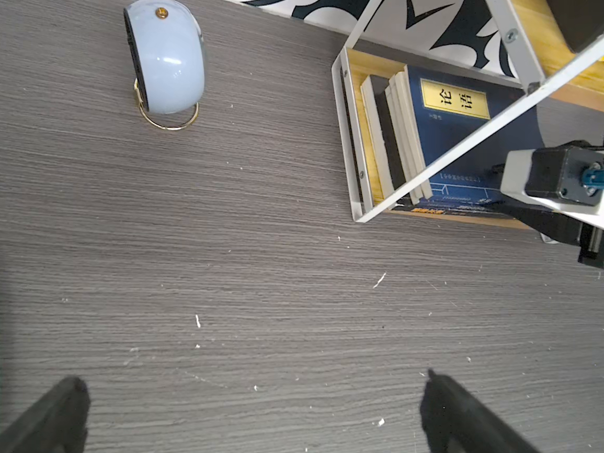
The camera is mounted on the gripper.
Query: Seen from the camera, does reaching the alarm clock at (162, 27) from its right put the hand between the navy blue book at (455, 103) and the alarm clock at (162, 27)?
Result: yes
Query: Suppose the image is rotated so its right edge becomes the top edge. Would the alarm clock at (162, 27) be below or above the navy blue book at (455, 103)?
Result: below
